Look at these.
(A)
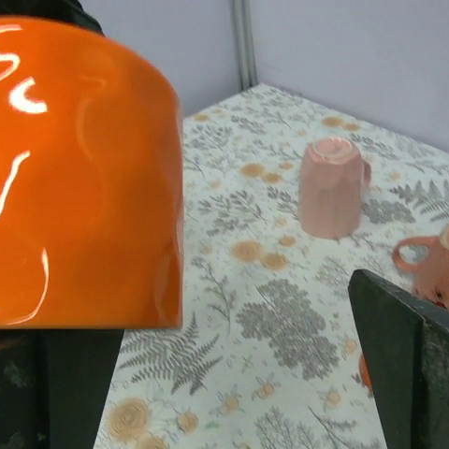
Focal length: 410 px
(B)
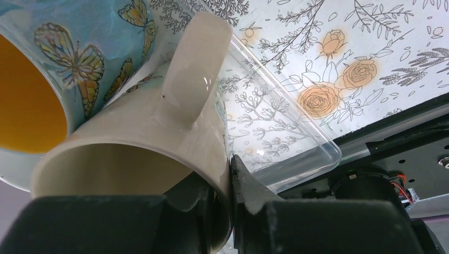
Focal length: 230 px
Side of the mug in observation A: right.
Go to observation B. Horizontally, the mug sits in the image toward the left.
